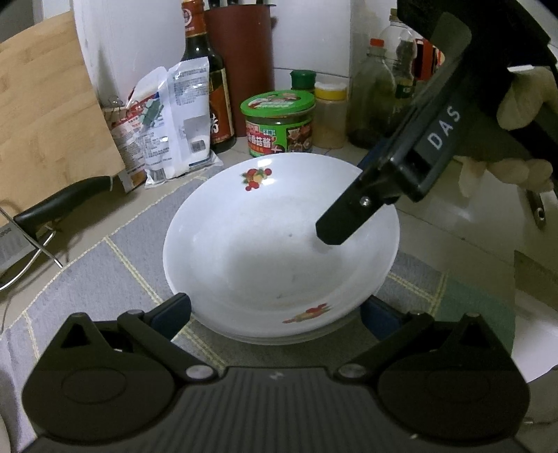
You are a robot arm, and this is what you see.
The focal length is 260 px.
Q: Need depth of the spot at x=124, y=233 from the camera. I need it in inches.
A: 10.4
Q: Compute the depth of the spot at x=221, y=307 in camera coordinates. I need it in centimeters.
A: 16.2
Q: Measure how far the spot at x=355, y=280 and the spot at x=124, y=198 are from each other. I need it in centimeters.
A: 31.6
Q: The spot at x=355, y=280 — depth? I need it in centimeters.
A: 17.1
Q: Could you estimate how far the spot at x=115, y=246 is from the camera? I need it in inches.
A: 9.8
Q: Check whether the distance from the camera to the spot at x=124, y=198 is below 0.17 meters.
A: No.
